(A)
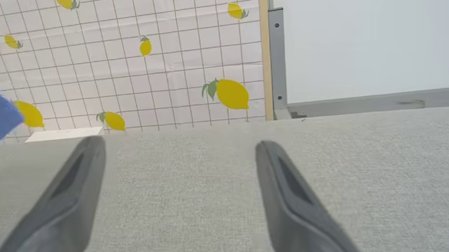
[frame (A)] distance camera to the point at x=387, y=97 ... 121.9 cm
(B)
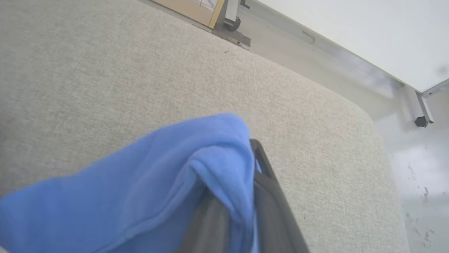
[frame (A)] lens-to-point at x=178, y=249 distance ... 30.0 cm
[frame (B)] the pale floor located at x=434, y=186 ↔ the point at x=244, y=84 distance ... 107.0 cm
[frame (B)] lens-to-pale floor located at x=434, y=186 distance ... 83.0 cm
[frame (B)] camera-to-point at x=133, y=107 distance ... 19.1 cm
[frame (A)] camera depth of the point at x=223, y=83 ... 99.3 cm
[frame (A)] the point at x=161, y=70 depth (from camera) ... 97.6 cm
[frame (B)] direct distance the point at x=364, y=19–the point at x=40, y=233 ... 112.1 cm
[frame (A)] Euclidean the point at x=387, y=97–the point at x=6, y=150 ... 107.6 cm
